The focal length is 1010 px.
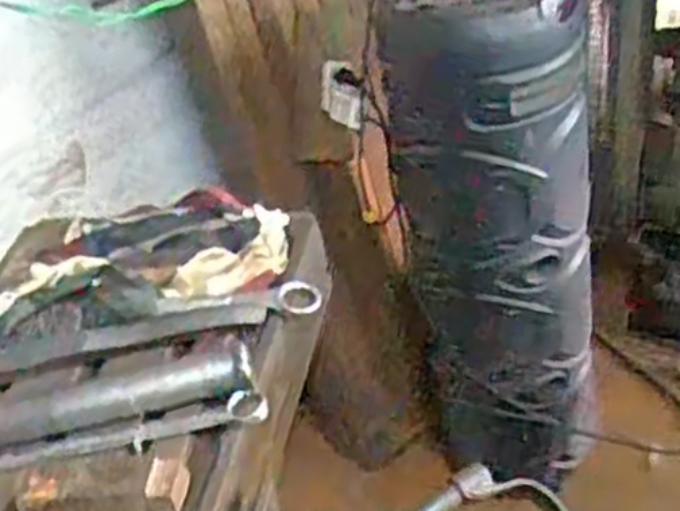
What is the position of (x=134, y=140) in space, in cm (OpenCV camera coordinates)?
(-33.4, -18.5, 172.9)

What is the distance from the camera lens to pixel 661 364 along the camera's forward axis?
1926 mm

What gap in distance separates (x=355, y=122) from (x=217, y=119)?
272 millimetres

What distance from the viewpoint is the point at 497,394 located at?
1633 mm

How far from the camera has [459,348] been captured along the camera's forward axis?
160.3cm

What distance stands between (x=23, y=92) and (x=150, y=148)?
0.220m

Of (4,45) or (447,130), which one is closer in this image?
(447,130)

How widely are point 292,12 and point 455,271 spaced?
44.7cm

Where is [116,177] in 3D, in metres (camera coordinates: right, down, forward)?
(-0.368, -0.127, 1.750)

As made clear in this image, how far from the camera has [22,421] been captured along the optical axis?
694 millimetres

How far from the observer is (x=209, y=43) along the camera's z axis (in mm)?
1584

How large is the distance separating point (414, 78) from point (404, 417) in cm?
60.9

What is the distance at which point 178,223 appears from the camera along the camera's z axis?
2.858ft

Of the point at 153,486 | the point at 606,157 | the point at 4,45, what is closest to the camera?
the point at 153,486

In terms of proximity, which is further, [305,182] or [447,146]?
[305,182]

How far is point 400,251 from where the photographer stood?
5.051 feet

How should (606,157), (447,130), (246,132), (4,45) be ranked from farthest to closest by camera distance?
(606,157) > (246,132) > (4,45) > (447,130)

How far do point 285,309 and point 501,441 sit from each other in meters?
0.997

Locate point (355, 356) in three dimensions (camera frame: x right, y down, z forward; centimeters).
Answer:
(2.6, 16.5, 163.5)

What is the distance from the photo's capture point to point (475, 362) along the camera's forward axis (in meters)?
1.613

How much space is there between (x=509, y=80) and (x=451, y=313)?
0.414 m

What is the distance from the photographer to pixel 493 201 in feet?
4.678
